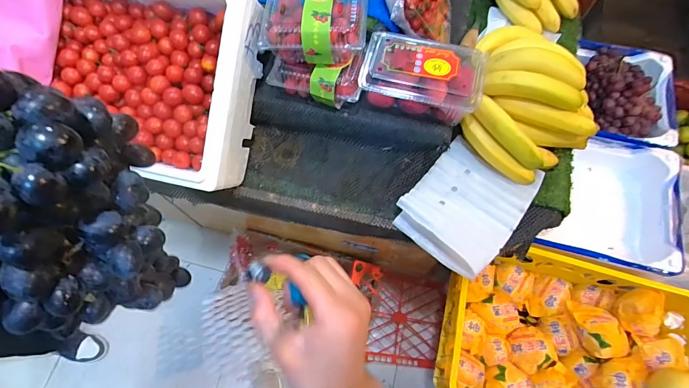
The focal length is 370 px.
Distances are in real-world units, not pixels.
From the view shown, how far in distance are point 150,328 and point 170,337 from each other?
8.1 cm

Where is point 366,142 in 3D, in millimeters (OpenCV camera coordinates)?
(38, -91, 654)

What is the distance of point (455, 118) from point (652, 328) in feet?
2.63

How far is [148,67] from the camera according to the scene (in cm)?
56.5

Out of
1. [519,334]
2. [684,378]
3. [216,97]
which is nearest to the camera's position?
[216,97]

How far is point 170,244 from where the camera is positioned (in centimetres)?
145.7

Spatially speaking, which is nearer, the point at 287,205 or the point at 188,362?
the point at 287,205

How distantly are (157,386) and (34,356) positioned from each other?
0.44 m

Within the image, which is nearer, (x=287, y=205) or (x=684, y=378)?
(x=287, y=205)

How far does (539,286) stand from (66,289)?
1036 millimetres

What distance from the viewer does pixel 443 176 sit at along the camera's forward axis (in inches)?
24.05

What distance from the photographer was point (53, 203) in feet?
0.63

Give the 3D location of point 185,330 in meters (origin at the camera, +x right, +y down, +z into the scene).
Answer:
(-0.600, 0.514, 1.394)

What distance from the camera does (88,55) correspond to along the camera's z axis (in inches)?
23.43

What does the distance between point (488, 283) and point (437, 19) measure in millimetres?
676

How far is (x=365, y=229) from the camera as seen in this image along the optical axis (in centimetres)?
61.4

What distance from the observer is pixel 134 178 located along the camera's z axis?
0.24m

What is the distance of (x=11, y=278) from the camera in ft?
0.64

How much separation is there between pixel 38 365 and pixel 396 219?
146.8 cm

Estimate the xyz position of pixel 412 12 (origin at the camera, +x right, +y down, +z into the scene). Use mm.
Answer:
(105, -279, 571)

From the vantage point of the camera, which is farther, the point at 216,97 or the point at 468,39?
the point at 468,39

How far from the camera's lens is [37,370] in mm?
1298

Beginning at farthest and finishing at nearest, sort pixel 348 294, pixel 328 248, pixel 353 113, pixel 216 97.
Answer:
pixel 328 248 → pixel 353 113 → pixel 216 97 → pixel 348 294
